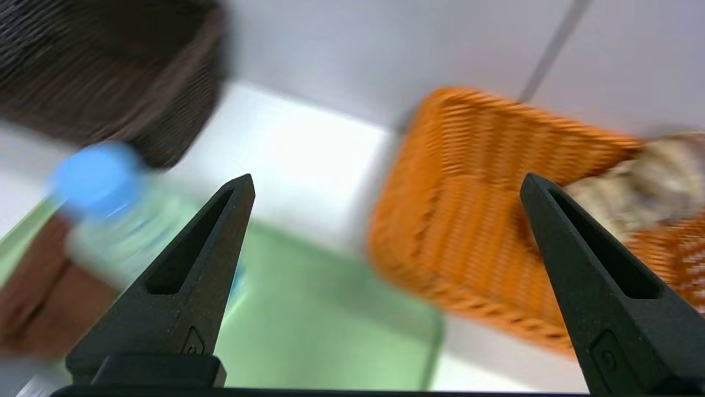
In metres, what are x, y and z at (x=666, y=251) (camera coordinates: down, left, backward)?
(0.044, -0.286, -0.327)

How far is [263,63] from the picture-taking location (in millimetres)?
409

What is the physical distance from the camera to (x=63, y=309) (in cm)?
25.2

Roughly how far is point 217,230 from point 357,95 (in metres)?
0.325

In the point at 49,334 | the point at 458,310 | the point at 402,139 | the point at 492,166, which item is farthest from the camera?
the point at 402,139

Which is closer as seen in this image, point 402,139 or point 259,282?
point 259,282

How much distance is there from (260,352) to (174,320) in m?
0.236

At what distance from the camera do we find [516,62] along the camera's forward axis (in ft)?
0.963

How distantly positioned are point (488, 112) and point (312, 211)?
7.51 inches

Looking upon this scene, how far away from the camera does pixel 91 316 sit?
0.888 ft

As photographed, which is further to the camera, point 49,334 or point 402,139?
point 402,139

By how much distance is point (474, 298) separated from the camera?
0.225 m

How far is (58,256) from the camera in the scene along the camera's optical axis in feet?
0.829

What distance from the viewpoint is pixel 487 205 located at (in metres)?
0.354

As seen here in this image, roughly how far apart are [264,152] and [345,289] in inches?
7.04

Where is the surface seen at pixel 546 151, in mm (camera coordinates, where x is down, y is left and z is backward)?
(-47, -174, -326)

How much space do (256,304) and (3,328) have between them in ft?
0.535

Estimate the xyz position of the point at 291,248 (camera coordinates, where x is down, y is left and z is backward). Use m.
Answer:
(0.042, 0.060, -0.332)

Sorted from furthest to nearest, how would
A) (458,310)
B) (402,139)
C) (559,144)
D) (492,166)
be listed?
(402,139) > (492,166) > (559,144) > (458,310)

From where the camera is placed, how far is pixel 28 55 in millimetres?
427

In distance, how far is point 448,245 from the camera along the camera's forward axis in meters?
0.329

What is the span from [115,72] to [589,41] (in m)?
0.497

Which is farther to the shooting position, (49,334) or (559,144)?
(559,144)
